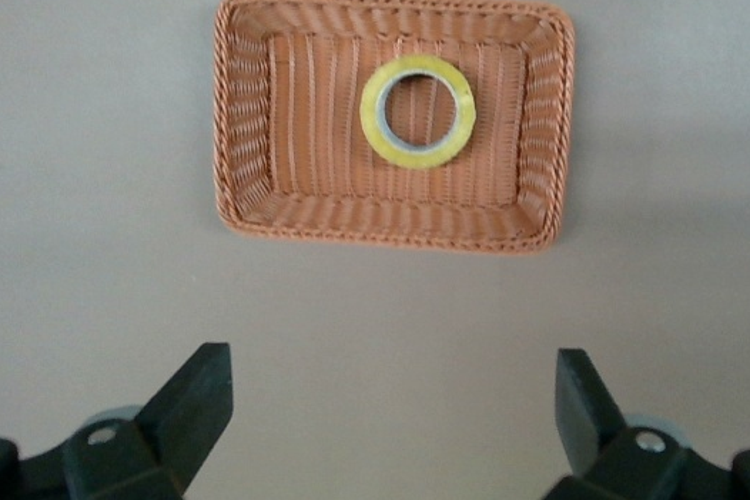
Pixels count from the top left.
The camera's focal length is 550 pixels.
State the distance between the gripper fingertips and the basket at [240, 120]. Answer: The basket at [240, 120] lies roughly 17.6 inches from the fingertips.
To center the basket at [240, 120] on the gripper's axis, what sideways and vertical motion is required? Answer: To center the basket at [240, 120] on the tool axis, the gripper moves 7.1 inches to the left and 3.1 inches up.
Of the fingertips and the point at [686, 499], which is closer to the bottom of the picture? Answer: The point at [686, 499] is closer to the bottom edge than the fingertips.
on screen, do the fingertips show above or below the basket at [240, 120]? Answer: In the photo, the fingertips are below the basket at [240, 120].
